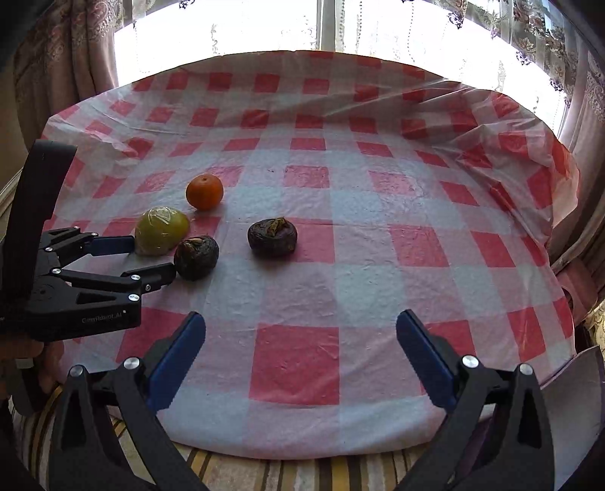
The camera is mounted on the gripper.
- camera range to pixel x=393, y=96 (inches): 15.7
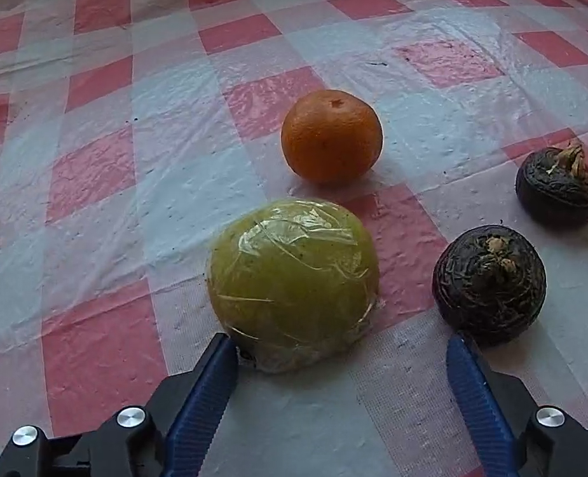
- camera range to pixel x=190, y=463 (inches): 3.0
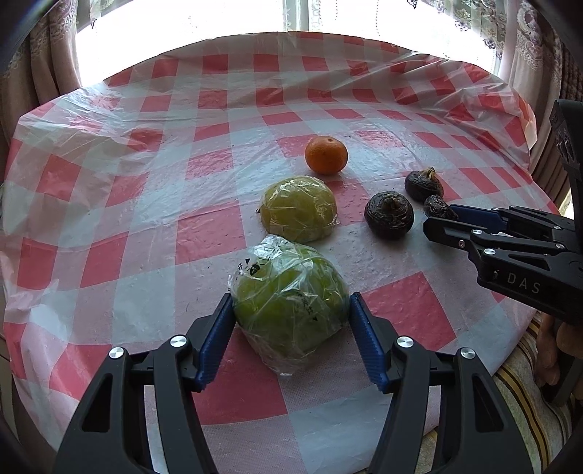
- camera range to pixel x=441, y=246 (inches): 6.1
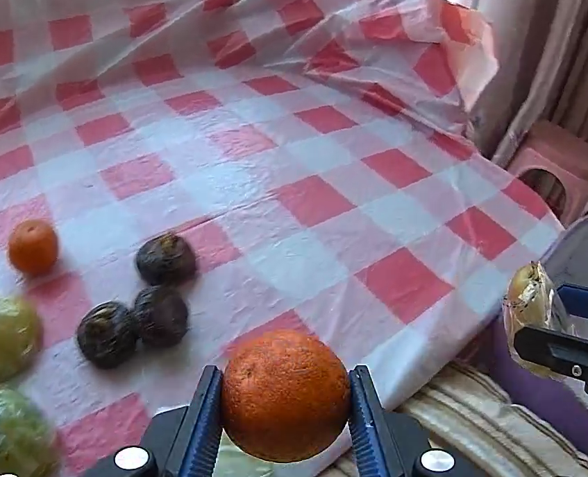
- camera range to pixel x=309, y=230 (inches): 13.4
